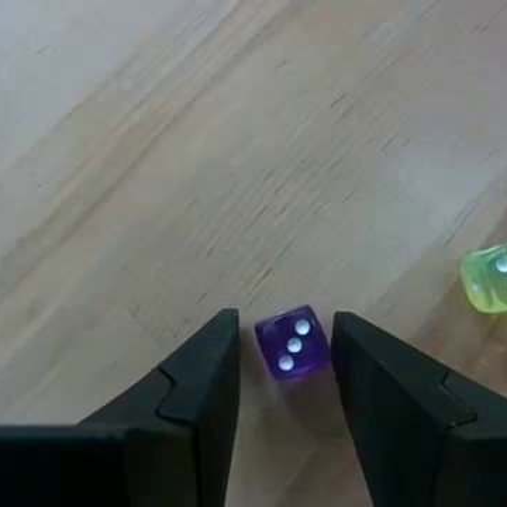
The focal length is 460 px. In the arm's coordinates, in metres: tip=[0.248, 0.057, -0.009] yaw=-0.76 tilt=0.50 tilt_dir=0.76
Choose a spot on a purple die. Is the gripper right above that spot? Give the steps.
Purple die: pixel (292, 345)
Going straight down, the gripper lands at: (286, 337)
Gap right in the picture: about 0.000 m
Gap up in the picture: about -0.001 m
Picture right, in the arm's axes = (cos(yaw), sin(yaw)) = (cos(-0.76), sin(-0.76)) = (0.725, -0.689)
Picture up, in the arm's axes = (-sin(yaw), cos(yaw)) = (0.689, 0.725)
Move = gap right * picture right + gap up * picture up = 0.000 * (0.725, -0.689) + (-0.001) * (0.689, 0.725) = (-0.001, -0.001) m
Goal = tip + move = (0.248, 0.057) + (-0.001, -0.001) = (0.247, 0.056) m
Length of the move = sqrt((-0.001)^2 + (-0.001)^2) = 0.001 m
Lined up (within 0.02 m)? 0.001 < 0.02, so yes
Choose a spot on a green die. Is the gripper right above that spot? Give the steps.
Green die: pixel (506, 276)
Going straight down, the gripper lands at: (286, 337)
Gap right in the picture: about 0.045 m
Gap up in the picture: about 0.012 m
Picture right, in the arm's axes = (cos(yaw), sin(yaw)) = (cos(-0.76), sin(-0.76)) = (0.725, -0.689)
Picture up, in the arm's axes = (-sin(yaw), cos(yaw)) = (0.689, 0.725)
Move = gap right * picture right + gap up * picture up = 0.045 * (0.725, -0.689) + 0.012 * (0.689, 0.725) = (0.041, -0.022) m
Goal = tip + move = (0.248, 0.057) + (0.041, -0.022) = (0.289, 0.035) m
Length of the move = sqrt(0.041^2 + (-0.022)^2) = 0.047 m
Lined up (within 0.02 m)? 0.047 >= 0.02, so no
